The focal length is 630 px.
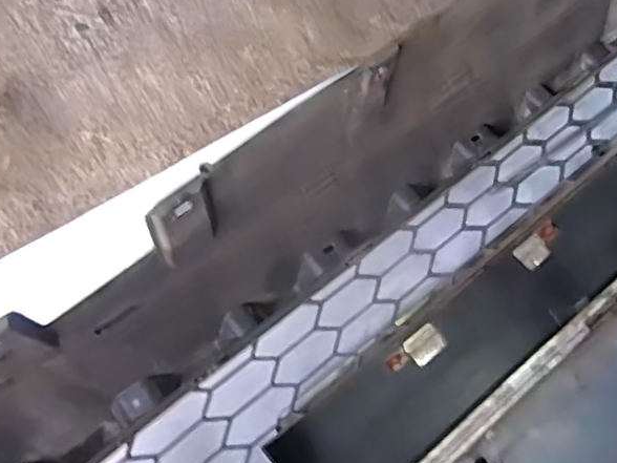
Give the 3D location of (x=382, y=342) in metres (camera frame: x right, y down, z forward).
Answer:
(0.073, 0.104, 0.612)

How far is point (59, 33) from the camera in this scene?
2.574 ft

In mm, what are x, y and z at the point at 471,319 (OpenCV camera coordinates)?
(165, 85, 626)

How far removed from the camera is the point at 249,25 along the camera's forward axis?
77.1cm

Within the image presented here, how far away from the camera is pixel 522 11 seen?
21.42 inches

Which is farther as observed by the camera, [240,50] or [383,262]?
[240,50]

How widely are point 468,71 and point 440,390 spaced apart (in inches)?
12.03

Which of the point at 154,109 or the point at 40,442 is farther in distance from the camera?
the point at 154,109

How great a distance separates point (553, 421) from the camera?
22.23 inches

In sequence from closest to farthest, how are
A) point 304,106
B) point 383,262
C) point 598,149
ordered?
point 304,106, point 383,262, point 598,149

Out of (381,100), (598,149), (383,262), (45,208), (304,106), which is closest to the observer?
(304,106)

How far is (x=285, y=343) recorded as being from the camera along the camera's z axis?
0.56 m

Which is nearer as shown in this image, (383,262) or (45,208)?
(383,262)

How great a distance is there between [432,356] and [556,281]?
0.15 m

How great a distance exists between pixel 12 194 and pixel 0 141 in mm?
72

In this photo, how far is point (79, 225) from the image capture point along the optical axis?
0.63 metres

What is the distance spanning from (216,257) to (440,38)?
0.24 meters

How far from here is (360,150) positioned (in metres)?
0.54

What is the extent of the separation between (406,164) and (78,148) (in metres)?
0.38

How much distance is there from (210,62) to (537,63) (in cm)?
38.4

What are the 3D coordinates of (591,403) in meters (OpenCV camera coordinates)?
(0.258, 0.154, 0.567)

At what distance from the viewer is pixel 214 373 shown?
536mm

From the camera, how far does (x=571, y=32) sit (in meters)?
0.63
